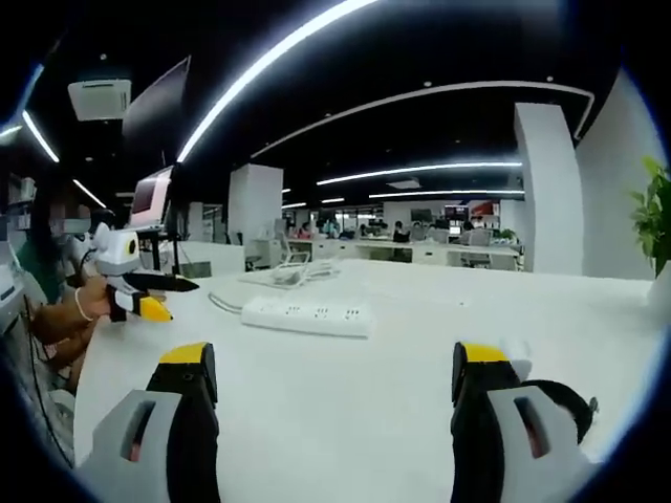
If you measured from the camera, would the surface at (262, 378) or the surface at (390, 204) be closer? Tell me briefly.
The surface at (262, 378), by the look of it.
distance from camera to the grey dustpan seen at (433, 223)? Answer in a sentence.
I can't find the grey dustpan in this picture.
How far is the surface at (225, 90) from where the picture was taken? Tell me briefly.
1.97 meters or so.
